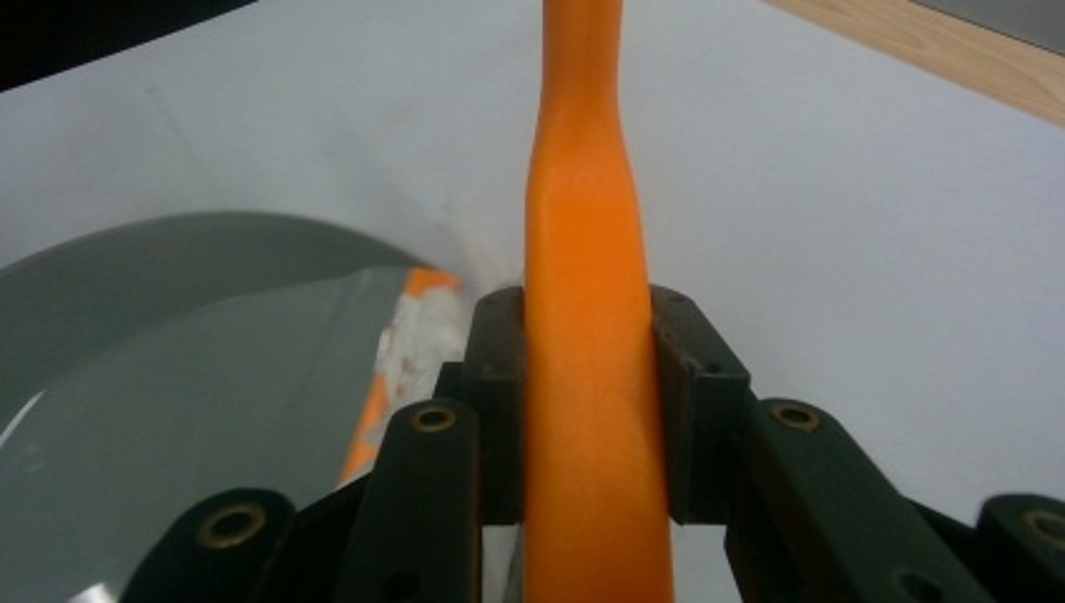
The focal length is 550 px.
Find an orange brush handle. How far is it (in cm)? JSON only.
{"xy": [596, 521], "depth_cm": 7.8}
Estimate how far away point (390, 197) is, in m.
0.231
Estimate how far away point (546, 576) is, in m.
0.077
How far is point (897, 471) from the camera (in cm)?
15.7
